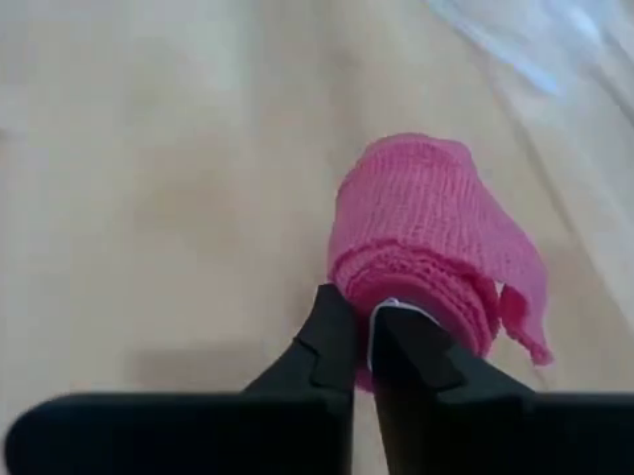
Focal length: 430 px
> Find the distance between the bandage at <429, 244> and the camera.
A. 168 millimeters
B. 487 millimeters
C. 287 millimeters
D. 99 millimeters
D. 99 millimeters
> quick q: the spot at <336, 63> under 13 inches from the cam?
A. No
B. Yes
B. Yes
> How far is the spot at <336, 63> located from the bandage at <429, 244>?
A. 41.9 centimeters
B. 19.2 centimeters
B. 19.2 centimeters
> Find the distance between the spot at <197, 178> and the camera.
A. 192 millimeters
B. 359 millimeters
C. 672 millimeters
A. 192 millimeters
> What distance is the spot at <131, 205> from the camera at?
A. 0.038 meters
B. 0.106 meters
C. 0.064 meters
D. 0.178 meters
D. 0.178 meters
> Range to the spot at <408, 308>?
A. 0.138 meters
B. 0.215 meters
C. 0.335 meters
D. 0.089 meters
D. 0.089 meters
